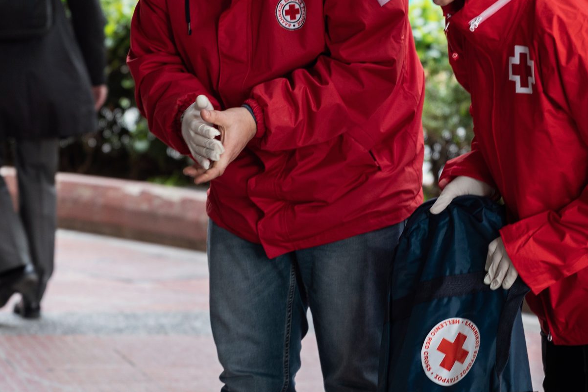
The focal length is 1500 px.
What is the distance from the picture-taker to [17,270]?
6.95 m

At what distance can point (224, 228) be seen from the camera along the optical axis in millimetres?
3406

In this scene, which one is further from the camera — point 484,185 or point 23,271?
point 23,271

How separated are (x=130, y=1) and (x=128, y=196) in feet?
6.89

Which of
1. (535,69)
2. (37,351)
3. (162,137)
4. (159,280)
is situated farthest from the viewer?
(159,280)

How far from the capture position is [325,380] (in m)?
3.35

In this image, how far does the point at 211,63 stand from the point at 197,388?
2772mm

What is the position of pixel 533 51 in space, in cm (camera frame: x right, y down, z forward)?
(45, -27, 288)

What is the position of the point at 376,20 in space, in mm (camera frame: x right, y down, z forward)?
(172, -369, 3192)

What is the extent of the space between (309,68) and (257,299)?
1.74 ft

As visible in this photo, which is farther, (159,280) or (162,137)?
(159,280)

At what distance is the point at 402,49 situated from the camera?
10.7 ft

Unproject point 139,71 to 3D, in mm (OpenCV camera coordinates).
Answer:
(-348, -281, 3381)

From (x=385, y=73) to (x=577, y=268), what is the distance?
24.7 inches

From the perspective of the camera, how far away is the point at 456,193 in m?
3.14

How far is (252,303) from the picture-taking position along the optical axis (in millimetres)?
3360

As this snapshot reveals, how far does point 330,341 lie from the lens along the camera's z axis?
3.35m

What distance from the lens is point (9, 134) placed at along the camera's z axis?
695 cm

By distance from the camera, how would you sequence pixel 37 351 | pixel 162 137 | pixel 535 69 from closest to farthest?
1. pixel 535 69
2. pixel 162 137
3. pixel 37 351

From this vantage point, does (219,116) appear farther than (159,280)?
No

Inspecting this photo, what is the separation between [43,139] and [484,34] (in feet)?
14.4

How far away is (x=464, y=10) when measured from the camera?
9.67 feet

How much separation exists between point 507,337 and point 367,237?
0.45 meters
